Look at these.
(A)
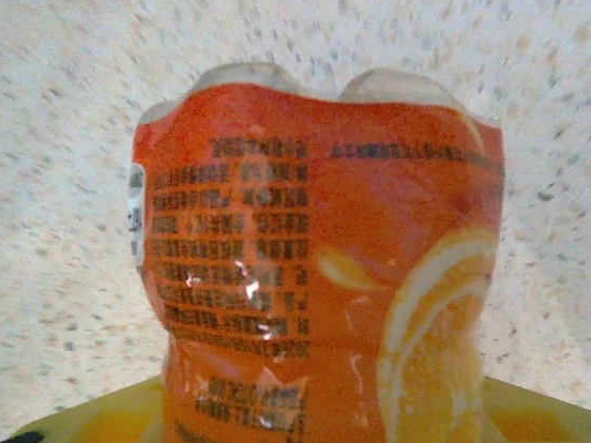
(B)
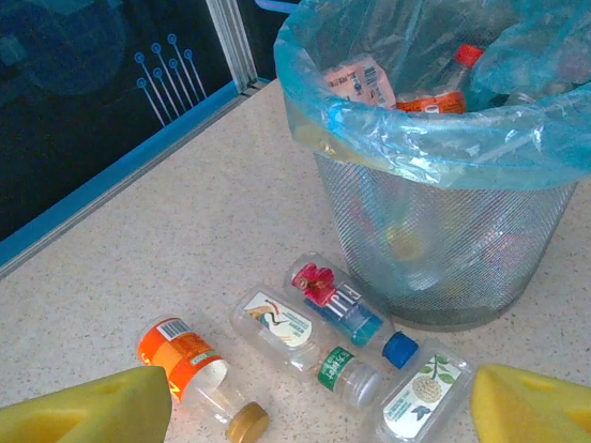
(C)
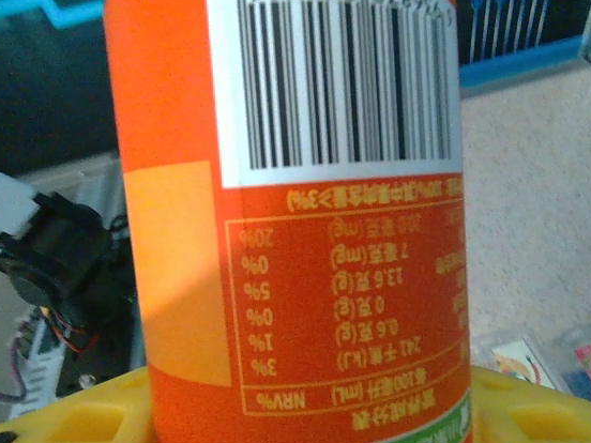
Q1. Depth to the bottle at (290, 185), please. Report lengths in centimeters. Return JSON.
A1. {"estimate_cm": 4.7}

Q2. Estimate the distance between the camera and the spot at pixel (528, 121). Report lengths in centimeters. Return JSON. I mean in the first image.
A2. {"estimate_cm": 12.9}

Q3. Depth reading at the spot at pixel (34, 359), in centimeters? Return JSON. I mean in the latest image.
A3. {"estimate_cm": 45.6}

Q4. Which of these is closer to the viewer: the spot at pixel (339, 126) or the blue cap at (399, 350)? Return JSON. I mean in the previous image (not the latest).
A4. {"estimate": "spot at pixel (339, 126)"}

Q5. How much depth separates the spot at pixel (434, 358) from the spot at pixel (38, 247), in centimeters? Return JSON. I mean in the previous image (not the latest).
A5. {"estimate_cm": 30.7}

